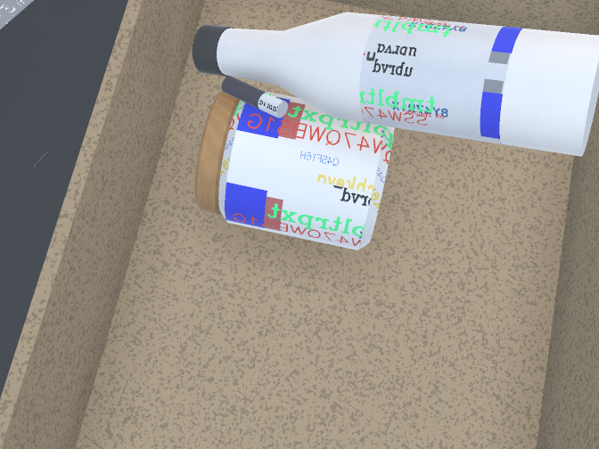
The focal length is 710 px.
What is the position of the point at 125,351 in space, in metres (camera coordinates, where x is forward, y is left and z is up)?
(0.466, 0.113, -0.083)

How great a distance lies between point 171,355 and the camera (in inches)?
18.30

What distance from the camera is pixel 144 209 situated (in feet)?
1.609

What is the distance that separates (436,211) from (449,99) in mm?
143

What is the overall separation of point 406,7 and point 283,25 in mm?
90

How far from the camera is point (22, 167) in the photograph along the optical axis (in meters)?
0.502

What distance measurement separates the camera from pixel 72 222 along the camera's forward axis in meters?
0.367

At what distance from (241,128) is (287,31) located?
62 mm

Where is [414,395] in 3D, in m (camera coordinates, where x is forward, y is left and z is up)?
(0.457, -0.074, -0.110)

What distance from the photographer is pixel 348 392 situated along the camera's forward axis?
1.502 feet

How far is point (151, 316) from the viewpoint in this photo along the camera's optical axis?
0.471 m

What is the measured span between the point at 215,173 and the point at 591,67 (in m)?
0.210

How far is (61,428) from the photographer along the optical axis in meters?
0.416

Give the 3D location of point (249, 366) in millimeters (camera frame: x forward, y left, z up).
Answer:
(462, 33, -92)

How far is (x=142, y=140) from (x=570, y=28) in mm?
305

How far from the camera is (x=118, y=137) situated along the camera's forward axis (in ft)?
1.337

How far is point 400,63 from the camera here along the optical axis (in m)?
0.365
